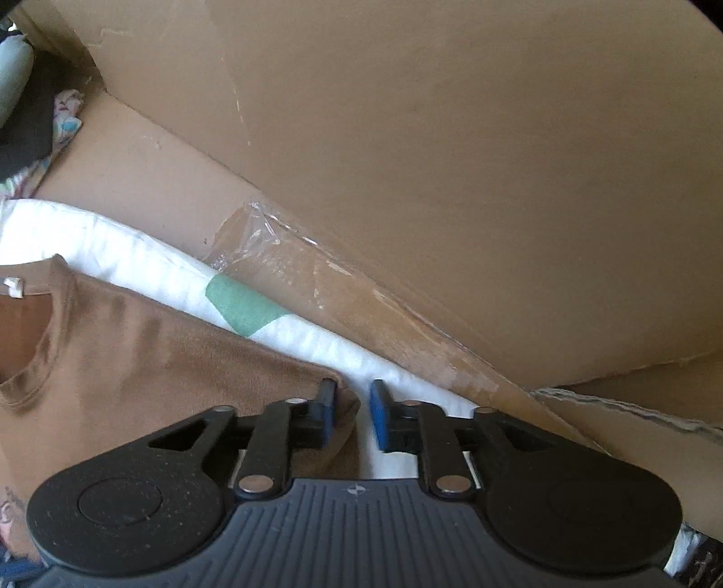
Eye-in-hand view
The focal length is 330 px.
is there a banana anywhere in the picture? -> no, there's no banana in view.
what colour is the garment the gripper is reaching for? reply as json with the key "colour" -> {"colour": "brown"}
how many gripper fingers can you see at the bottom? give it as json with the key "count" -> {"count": 2}
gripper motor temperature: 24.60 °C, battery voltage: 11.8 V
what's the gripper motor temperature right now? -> 24.60 °C
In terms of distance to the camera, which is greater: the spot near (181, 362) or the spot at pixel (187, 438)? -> The spot near (181, 362).
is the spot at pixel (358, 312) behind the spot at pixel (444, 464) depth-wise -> Yes.
